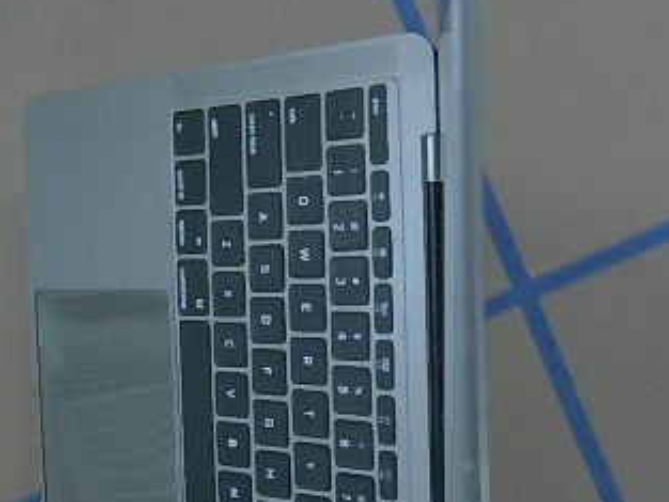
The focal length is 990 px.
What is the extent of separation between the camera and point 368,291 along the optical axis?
309 millimetres

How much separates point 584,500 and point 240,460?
213 mm

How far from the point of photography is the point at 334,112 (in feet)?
1.035

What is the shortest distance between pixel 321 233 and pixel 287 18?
208 mm

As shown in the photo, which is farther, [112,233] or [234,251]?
[112,233]

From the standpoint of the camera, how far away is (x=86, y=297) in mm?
405

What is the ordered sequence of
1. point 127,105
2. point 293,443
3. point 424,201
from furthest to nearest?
point 127,105 > point 293,443 > point 424,201

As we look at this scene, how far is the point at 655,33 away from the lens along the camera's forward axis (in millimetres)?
499

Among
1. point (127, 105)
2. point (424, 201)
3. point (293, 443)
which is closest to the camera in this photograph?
point (424, 201)

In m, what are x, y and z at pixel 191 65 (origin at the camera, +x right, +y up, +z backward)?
(-0.069, 0.090, -0.496)

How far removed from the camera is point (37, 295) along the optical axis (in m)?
0.426

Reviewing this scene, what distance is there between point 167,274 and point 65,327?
6.9 cm

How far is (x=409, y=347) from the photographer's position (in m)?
0.298

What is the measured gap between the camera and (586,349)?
1.600 ft

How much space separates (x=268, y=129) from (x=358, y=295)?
0.217 feet

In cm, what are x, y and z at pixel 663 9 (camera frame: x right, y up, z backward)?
(16.7, 12.3, -50.0)

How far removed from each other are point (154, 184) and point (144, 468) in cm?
10.9

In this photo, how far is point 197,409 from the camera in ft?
1.197

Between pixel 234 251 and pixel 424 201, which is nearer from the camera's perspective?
pixel 424 201

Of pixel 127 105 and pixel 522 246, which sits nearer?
pixel 127 105

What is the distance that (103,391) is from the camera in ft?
1.316

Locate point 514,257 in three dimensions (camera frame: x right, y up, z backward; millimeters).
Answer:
(90, -3, -491)

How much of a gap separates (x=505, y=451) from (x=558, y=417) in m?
0.032
